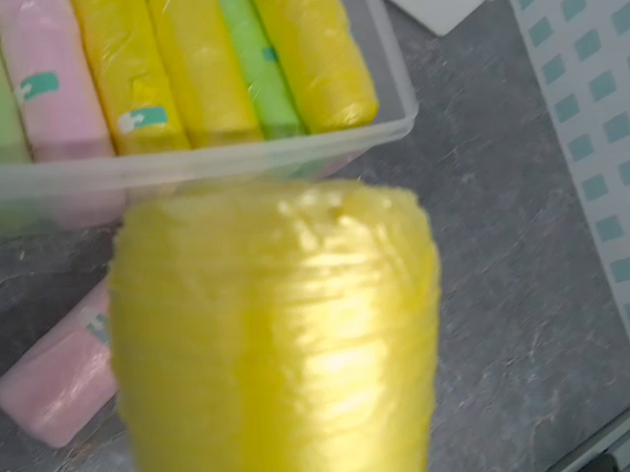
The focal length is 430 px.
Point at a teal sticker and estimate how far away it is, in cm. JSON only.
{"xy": [150, 115], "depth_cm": 25.0}
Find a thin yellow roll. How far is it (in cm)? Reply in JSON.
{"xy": [184, 4], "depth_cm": 27.0}
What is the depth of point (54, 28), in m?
0.234
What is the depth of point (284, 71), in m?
0.298
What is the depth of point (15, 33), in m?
0.227
